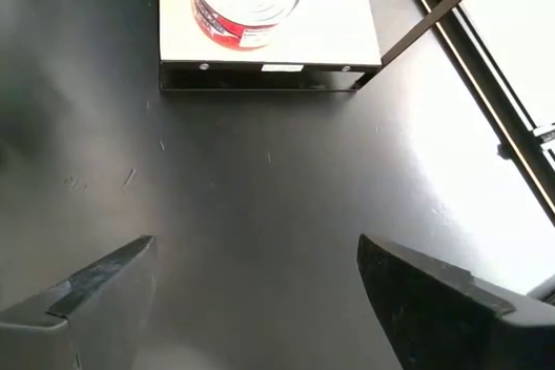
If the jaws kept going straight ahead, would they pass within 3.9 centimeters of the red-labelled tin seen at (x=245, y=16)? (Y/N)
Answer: N
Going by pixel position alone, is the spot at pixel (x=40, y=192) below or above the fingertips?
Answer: above
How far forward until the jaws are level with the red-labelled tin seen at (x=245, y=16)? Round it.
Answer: about 20 centimeters
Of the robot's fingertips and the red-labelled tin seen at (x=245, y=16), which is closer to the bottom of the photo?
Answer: the robot's fingertips
